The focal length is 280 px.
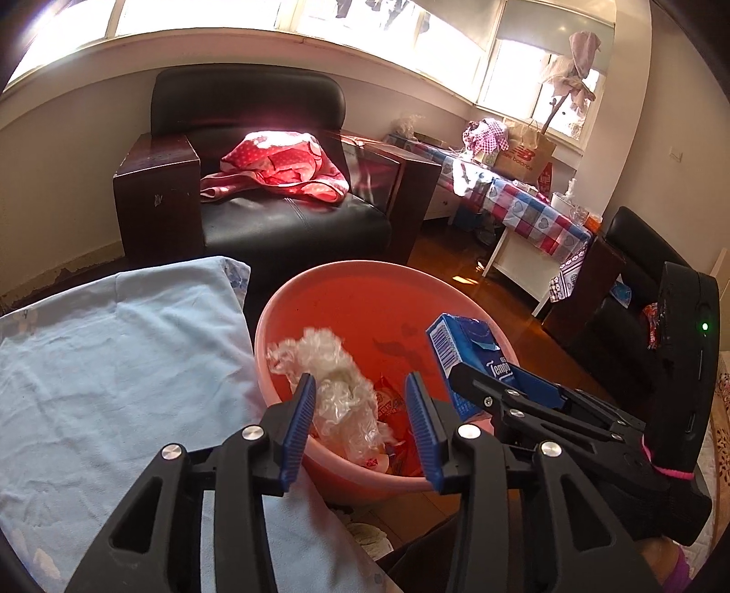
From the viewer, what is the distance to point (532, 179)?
135.6 cm

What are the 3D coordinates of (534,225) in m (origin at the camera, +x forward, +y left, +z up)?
(1.104, -0.813, 0.398)

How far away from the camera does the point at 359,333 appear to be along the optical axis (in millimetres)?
335

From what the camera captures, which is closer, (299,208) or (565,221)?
(299,208)

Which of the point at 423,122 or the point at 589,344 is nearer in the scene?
the point at 589,344

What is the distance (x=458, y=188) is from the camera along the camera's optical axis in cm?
134.0

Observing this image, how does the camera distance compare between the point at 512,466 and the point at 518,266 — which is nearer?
the point at 512,466

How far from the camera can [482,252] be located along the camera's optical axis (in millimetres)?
1710

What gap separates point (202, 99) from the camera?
0.645 meters

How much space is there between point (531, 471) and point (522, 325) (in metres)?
1.357

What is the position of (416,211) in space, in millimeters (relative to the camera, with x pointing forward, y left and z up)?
(874, -178, 324)

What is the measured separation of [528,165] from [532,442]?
1.745 m

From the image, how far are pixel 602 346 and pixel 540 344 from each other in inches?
13.12

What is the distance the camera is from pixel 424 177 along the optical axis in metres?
0.791

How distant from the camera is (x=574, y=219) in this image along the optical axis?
1.026 metres

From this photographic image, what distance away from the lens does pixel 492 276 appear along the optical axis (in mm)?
1494

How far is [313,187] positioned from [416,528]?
0.962 m

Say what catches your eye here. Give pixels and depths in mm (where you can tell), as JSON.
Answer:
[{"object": "pack", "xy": [466, 351], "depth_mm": 171}, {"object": "red cloth", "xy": [278, 164], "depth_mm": 768}, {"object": "light blue cloth", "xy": [114, 356]}, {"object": "pink basin", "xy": [347, 283], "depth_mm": 288}, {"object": "checked cloth", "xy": [525, 205], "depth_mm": 1106}, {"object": "black armchair", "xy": [274, 192], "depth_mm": 755}]
